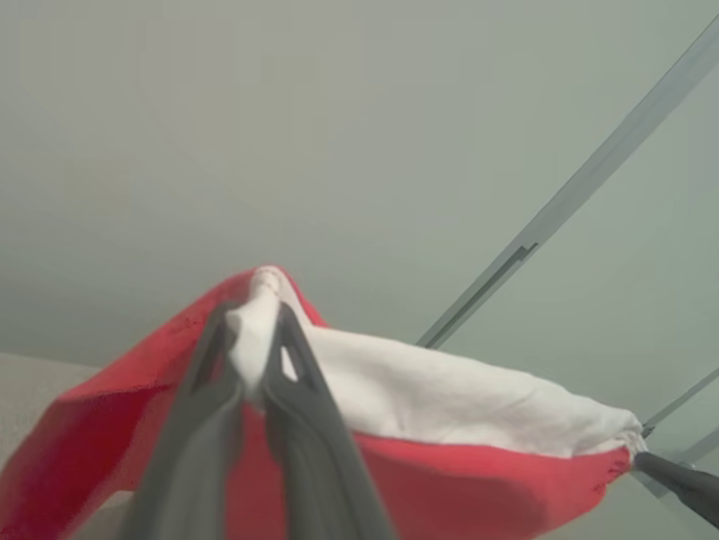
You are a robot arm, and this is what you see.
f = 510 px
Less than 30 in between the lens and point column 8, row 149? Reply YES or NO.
YES

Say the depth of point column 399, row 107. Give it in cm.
About 49.6 cm from the camera.

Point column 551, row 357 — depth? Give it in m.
0.987 m.

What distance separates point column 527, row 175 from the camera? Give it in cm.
I'd say 65.2 cm.

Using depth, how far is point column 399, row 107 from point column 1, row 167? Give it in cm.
I get 35.6 cm.

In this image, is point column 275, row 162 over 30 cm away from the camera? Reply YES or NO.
YES

